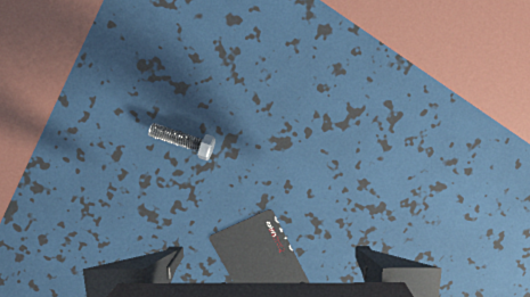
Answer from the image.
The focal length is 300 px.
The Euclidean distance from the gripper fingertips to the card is 5.6cm.
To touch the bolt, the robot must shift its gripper 5.9cm left, 6.3cm up and 3.4cm forward.
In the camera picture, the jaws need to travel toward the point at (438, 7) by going up.
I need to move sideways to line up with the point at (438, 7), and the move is 11.2cm right.
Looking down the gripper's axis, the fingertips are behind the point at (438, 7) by 4.7cm.
